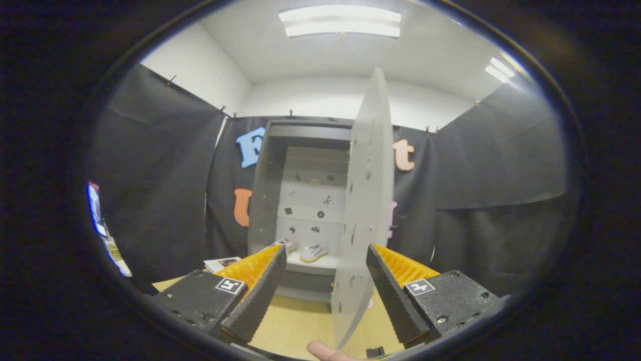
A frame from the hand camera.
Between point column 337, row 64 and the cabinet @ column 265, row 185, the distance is 210.2cm.
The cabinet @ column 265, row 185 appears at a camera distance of 67.2cm.
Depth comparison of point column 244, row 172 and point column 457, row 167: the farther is point column 244, row 172.
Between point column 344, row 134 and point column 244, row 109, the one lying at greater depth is point column 244, row 109.
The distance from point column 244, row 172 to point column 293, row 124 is 67.6cm.
